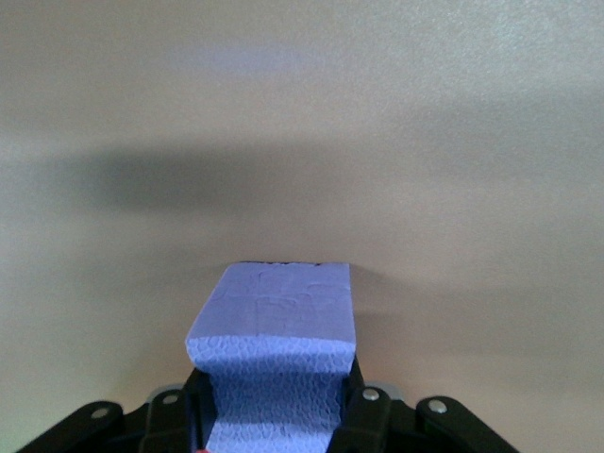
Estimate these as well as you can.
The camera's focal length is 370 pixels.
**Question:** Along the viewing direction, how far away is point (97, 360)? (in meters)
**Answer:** 0.213

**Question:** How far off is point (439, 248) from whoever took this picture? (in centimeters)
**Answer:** 16.6

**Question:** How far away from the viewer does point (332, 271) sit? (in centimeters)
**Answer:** 16.9

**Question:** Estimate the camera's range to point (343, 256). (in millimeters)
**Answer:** 173

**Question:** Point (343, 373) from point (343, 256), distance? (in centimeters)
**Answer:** 5.8

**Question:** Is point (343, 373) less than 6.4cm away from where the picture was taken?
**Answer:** no

